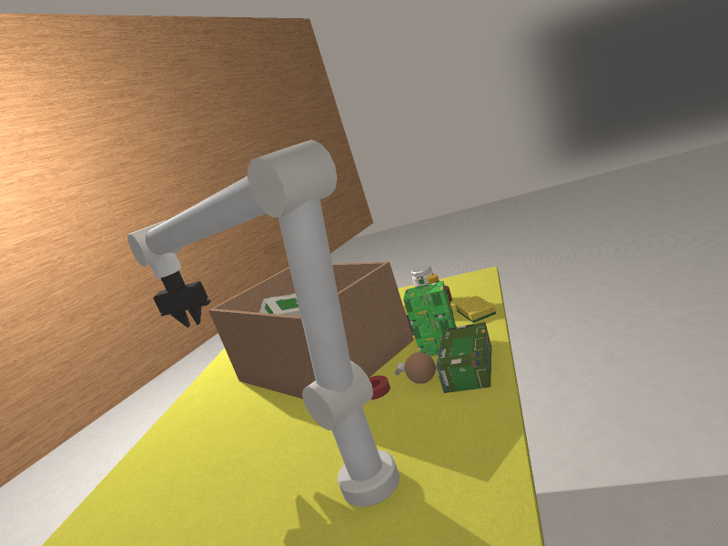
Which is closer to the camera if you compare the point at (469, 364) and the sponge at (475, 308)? point at (469, 364)
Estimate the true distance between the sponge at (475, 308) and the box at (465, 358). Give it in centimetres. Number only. 32.4
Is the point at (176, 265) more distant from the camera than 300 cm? Nope.
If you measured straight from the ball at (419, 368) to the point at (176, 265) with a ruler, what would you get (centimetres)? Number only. 56.7
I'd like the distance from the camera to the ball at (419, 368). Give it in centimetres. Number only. 105.1
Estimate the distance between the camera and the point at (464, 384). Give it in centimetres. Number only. 100.6
